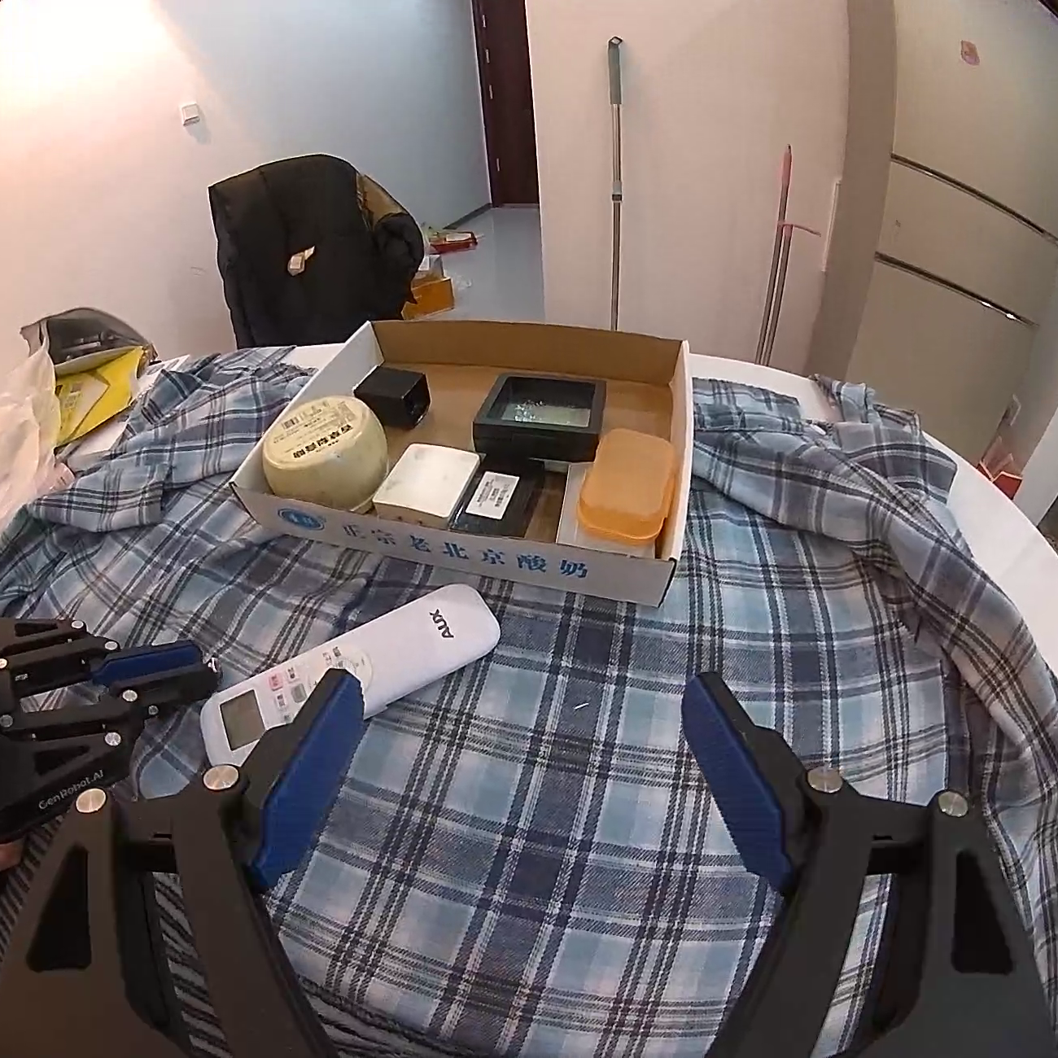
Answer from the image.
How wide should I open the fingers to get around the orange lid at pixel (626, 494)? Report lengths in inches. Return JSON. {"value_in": 1.6}
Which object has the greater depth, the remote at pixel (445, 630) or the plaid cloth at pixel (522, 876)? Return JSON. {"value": "remote"}
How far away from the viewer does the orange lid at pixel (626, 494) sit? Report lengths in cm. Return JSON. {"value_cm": 22.2}
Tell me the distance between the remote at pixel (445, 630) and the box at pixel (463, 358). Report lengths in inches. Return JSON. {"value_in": 8.9}
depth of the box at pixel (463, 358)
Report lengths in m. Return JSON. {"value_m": 0.354}
